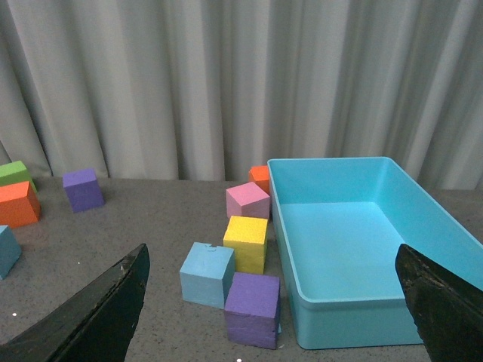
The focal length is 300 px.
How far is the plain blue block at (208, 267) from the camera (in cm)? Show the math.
Physical size ≈ 8.0 cm
Edge pixels: (200, 304), (213, 246)
Size in the image = √((213 − 200)² + (304 − 246)²) = 59 px
Depth = focal length × physical size / size in the image = 300 × 8.0 / 59 = 40.7 cm
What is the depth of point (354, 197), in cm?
62.2
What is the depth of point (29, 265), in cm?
47.6
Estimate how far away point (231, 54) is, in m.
0.620
